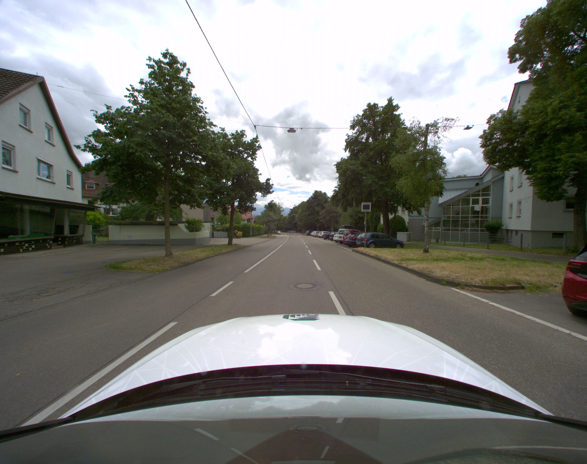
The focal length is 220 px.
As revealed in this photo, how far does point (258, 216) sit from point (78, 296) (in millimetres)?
44455

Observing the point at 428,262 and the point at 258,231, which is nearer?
the point at 428,262

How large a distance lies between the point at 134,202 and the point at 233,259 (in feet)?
17.7

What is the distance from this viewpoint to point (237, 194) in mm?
20112

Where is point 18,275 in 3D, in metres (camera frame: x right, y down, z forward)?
(-8.68, 1.34, 7.10)

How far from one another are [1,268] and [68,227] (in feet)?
29.3

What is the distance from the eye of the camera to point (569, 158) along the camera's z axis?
10.2 meters

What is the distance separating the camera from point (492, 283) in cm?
551

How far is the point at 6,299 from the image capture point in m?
5.02

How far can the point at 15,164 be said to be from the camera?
12659mm

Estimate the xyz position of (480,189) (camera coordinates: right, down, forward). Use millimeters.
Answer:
(21999, -4986, 25491)

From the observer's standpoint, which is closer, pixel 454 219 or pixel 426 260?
pixel 426 260

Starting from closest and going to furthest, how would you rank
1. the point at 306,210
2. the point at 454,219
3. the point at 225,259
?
the point at 225,259
the point at 454,219
the point at 306,210

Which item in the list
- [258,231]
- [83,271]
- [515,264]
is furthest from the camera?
[258,231]

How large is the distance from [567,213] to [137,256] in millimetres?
28365

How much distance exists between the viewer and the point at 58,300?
5176mm

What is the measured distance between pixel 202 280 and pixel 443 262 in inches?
355

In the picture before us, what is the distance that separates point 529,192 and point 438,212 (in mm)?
16155

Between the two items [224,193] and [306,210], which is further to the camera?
[306,210]

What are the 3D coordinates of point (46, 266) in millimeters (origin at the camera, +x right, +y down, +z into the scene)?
(-9389, 1295, 8544)

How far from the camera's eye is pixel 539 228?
16.2 meters

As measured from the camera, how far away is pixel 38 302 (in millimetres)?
5023

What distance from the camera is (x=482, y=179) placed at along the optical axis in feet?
98.7
